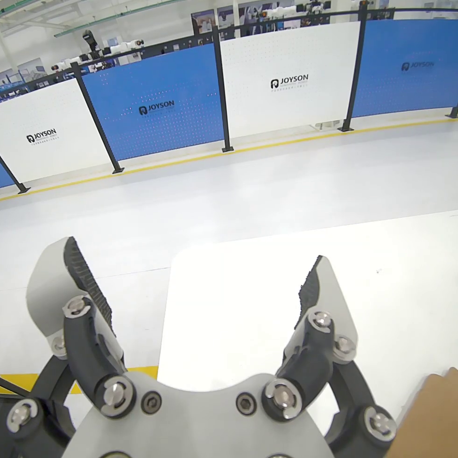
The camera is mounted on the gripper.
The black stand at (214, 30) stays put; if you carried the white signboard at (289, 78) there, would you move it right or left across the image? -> left
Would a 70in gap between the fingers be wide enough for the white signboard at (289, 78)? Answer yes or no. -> yes
